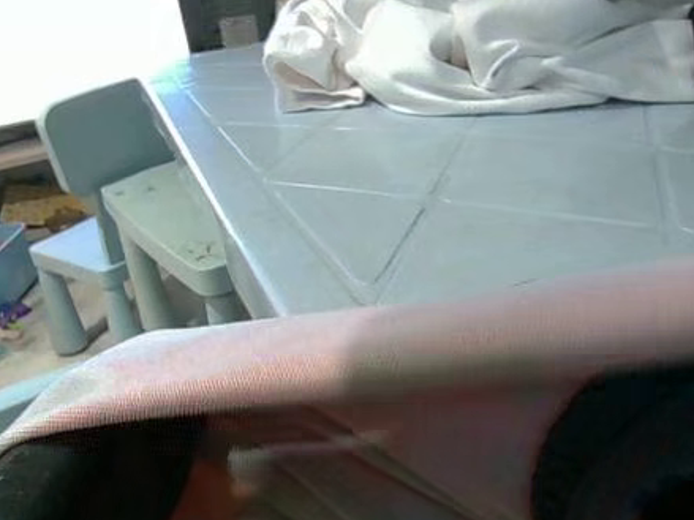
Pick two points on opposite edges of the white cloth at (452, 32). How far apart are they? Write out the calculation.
Actual span ≈ 33.7 cm
Opposite edges: (272, 32), (691, 32)
Span in pixels = 691 − 272 = 419 px
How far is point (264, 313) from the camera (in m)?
0.27
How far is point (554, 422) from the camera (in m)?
0.08
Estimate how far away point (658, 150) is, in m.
0.37
